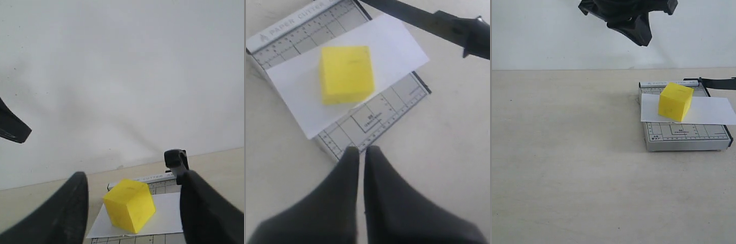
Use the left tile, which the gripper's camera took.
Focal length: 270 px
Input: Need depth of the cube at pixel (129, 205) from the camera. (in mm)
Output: approximately 444 mm
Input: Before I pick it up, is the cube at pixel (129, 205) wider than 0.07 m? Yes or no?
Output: yes
